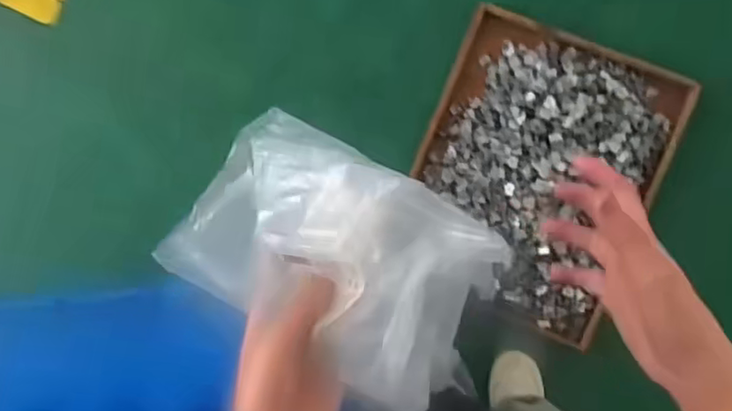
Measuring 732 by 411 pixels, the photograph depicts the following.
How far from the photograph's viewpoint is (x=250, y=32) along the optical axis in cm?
130.5

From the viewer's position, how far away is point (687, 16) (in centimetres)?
123.6

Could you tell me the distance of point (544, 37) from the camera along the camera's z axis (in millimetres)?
1050

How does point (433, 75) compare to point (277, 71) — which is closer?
point (433, 75)

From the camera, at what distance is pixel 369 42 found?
48.18 inches

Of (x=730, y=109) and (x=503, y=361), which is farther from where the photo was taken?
(x=730, y=109)

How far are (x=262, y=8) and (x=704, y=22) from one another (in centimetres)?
86.9

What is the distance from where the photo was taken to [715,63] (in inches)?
47.72

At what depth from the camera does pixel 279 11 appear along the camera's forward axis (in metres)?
1.274

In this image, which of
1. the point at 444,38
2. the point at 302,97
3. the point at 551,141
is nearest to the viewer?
the point at 551,141

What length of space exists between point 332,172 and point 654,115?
33.97 inches

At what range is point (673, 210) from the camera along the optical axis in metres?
1.309

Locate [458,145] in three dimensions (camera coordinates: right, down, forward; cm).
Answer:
(15.8, -10.3, 107.7)

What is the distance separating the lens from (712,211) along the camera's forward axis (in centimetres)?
124.0

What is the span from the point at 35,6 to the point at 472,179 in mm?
879

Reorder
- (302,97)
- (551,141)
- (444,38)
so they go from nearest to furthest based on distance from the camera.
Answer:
(551,141)
(444,38)
(302,97)

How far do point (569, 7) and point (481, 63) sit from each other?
0.632 feet

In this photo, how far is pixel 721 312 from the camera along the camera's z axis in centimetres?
122.7

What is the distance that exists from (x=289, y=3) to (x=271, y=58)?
0.115 metres

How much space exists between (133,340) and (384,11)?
29.51 inches

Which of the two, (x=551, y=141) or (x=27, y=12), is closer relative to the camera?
(x=551, y=141)

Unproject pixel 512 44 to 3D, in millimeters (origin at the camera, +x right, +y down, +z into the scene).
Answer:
(247, -270, 1057)

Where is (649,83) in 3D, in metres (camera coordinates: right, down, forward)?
(0.464, -0.200, 1.026)
